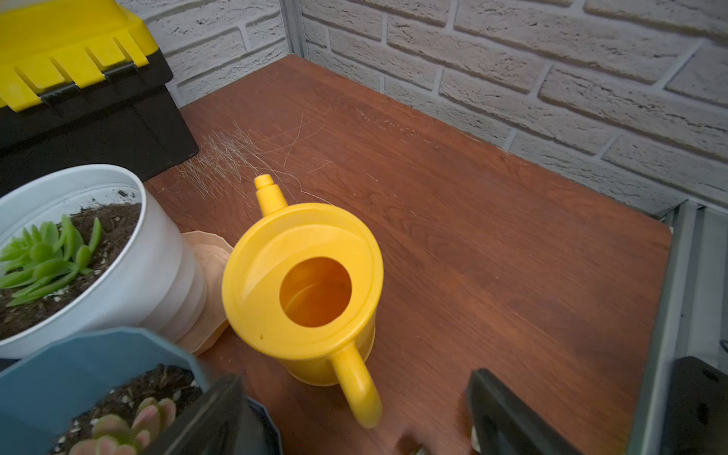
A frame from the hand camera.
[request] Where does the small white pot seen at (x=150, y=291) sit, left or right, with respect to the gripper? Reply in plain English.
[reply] The small white pot seen at (x=150, y=291) is positioned to the gripper's left.
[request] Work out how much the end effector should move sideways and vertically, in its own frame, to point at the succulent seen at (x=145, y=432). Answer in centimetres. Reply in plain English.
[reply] The sideways and vertical offset from the gripper's axis to the succulent seen at (x=145, y=432) is 12 centimetres left and 6 centimetres down.
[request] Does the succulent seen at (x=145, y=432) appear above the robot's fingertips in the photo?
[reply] No.
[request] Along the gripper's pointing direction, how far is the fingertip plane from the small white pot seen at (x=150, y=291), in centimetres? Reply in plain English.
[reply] Only counting the approach direction, the small white pot seen at (x=150, y=291) is forward of the fingertip plane by 8 centimetres.
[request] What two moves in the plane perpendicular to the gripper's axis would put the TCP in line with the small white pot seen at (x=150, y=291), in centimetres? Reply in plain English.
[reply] In the gripper's own frame, pointing the fingers straight at the small white pot seen at (x=150, y=291) calls for a shift of 14 centimetres left and 2 centimetres down.
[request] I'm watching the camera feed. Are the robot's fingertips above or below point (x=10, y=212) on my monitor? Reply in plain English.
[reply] The robot's fingertips appear below point (x=10, y=212) in the picture.
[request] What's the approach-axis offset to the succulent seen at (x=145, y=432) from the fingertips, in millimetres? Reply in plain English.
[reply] The remaining forward travel before the fingers are even with the succulent seen at (x=145, y=432) is 16 millimetres.
